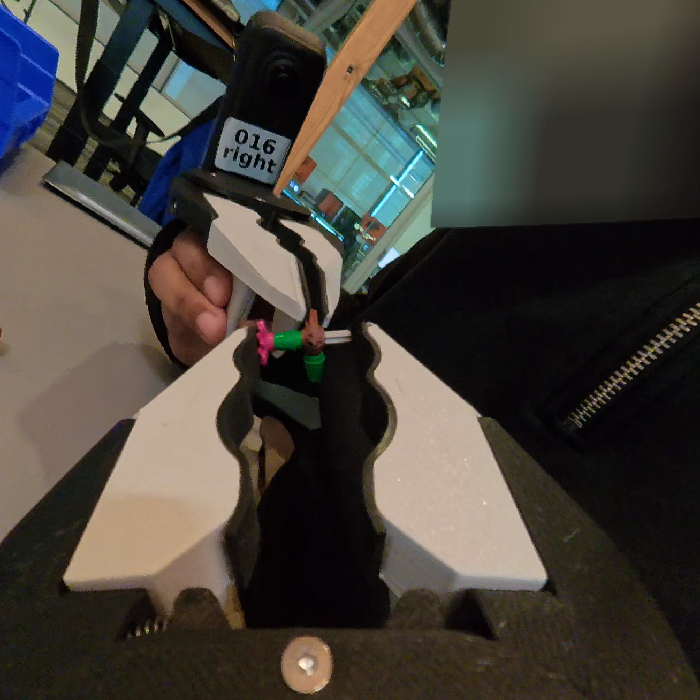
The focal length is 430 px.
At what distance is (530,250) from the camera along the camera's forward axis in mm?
228

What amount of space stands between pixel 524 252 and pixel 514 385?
71 millimetres

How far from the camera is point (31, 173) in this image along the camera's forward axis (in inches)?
15.84

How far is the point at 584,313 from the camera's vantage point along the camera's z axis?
0.197 metres

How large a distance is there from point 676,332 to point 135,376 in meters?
0.262

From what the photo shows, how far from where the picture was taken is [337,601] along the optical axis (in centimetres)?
17.3

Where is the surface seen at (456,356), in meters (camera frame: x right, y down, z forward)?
(0.055, 0.004, 0.233)

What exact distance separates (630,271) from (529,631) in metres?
0.180

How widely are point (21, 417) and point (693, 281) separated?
27.2cm

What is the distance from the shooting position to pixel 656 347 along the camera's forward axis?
0.170 metres

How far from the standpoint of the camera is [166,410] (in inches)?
3.60

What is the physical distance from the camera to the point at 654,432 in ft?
0.531

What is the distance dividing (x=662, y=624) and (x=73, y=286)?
33.2 centimetres

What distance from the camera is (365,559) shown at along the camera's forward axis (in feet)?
0.565

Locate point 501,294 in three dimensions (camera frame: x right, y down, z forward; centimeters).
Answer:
(7.6, -2.7, 23.1)

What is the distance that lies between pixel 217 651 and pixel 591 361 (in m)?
0.179

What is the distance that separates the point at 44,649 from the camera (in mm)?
50

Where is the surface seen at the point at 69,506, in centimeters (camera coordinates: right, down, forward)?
(-4.8, 2.7, 6.8)
